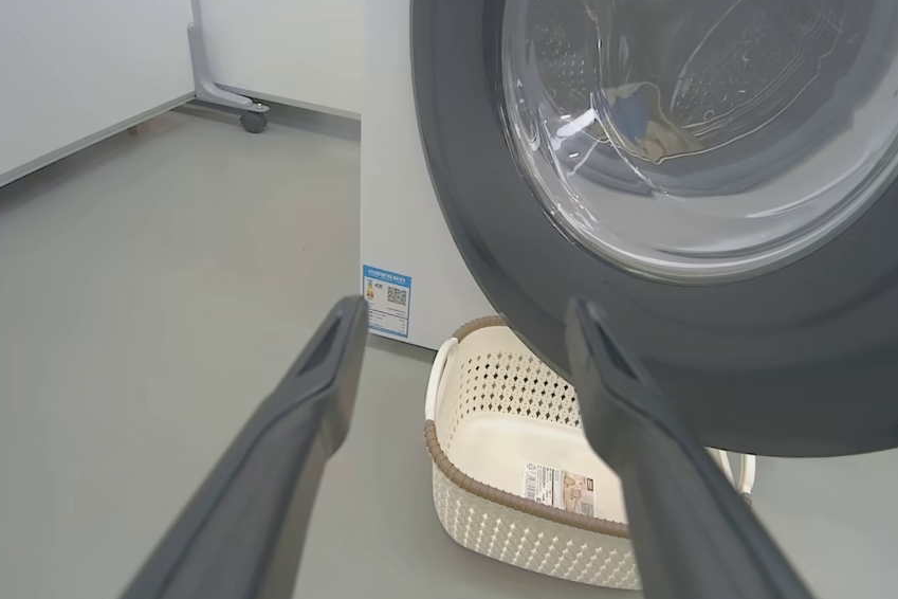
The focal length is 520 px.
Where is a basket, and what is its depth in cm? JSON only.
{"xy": [507, 526], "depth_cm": 42.8}
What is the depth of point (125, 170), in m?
1.068
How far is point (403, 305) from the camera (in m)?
0.664
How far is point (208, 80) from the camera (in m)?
1.240
